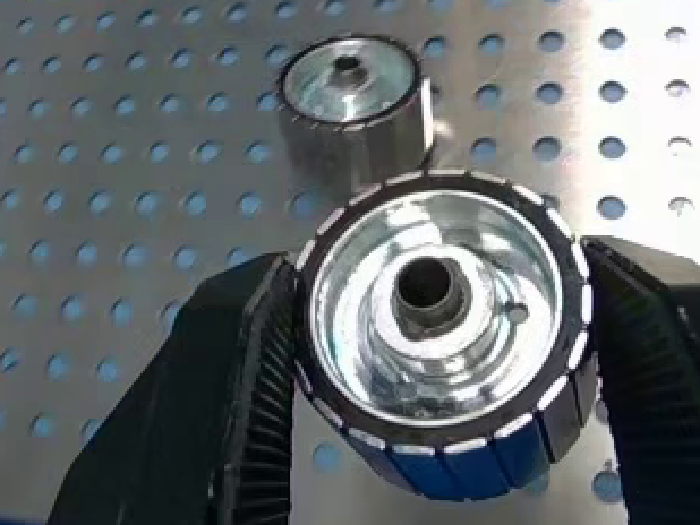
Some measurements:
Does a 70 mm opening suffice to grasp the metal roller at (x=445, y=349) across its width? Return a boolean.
true
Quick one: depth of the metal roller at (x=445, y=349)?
approx. 3.9 in
